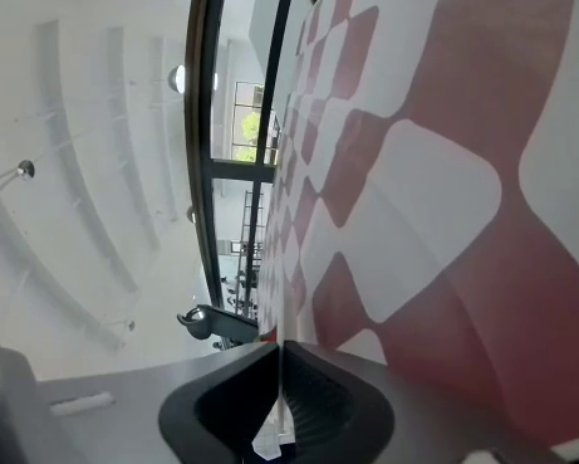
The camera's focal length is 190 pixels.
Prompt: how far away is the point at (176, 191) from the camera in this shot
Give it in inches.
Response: Close to 235.8 inches.

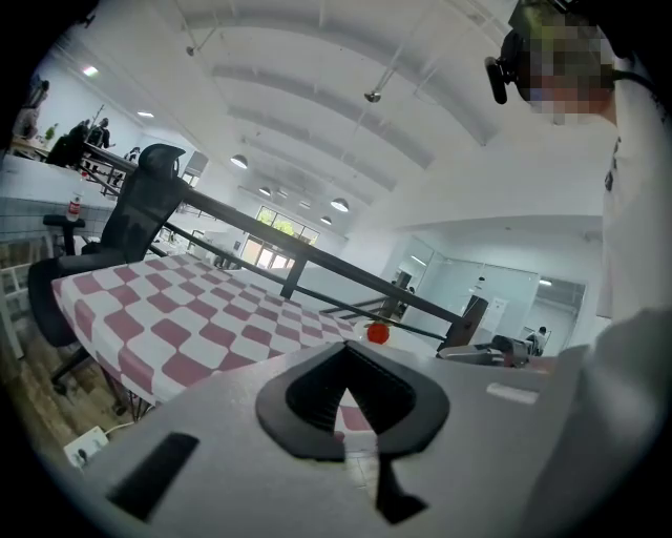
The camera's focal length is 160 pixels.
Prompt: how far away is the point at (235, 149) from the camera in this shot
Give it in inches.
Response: Close to 179.7 inches.

